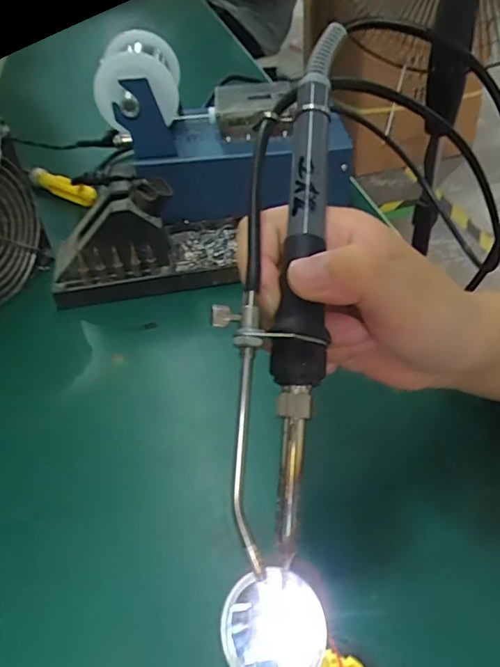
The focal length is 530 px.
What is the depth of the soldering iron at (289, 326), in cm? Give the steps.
Edge pixels: (285, 93), (257, 577)
Actual size parallel to the image plane ≈ 17.7 cm
Size in pixels = √((285 − 257)² + (577 − 93)²) = 485 px
Depth = focal length × actual size / size in pixels = 530 × 17.7 / 485 = 19.3 cm
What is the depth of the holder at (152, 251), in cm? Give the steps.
Edge pixels: (56, 257), (234, 230)
Actual size parallel to the image plane ≈ 14.4 cm
Size in pixels = √((234 − 56)² + (257 − 230)²) = 180 px
Depth = focal length × actual size / size in pixels = 530 × 14.4 / 180 = 42.4 cm
